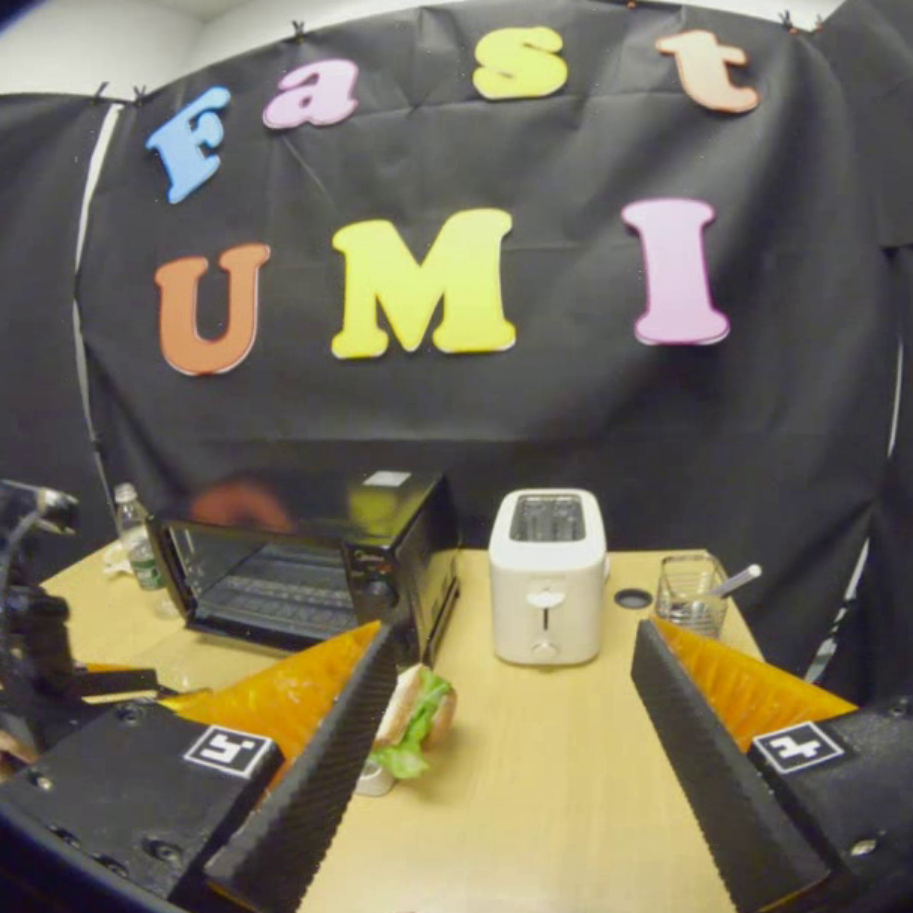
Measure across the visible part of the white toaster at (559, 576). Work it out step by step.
Physical size ~ 12.7 cm
Opposite edges: (491, 576), (605, 576)
Size in the image = 605 - 491 = 114 px
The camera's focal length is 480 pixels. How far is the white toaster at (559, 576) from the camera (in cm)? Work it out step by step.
Depth = focal length * physical size / size in the image = 480 * 12.7 / 114 = 53.5 cm
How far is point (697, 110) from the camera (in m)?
0.645
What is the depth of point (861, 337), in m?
0.673
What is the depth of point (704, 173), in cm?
68.1
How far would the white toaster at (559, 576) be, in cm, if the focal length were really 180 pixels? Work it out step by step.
Depth = focal length * physical size / size in the image = 180 * 12.7 / 114 = 20.1 cm
